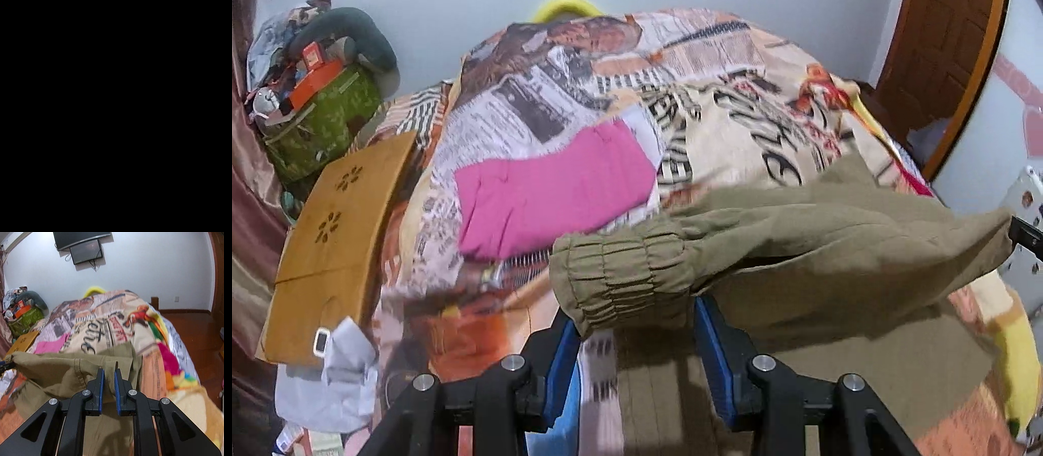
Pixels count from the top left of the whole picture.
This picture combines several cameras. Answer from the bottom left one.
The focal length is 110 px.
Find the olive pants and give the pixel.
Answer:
(62, 369)

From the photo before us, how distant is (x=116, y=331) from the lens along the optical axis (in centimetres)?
43.2

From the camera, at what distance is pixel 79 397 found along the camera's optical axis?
0.07m

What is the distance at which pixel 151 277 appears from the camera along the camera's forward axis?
121.9cm

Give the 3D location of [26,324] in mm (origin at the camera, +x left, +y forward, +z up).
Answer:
(1289, 1209, 304)

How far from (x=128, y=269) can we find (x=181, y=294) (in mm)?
953

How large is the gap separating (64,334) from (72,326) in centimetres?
13.9

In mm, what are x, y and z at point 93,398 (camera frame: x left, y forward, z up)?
(14, 72, -41)

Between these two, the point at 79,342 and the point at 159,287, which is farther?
the point at 159,287

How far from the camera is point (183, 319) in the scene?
1.39m

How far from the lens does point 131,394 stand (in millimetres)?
73

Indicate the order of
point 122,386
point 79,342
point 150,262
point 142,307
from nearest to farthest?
point 122,386
point 79,342
point 142,307
point 150,262

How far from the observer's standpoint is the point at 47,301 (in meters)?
1.45

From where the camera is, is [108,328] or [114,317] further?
[114,317]

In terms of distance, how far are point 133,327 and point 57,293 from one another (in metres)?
1.54

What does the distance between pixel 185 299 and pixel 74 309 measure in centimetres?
174.1

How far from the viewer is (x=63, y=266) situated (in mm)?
1107

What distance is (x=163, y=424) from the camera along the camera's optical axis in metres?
0.05
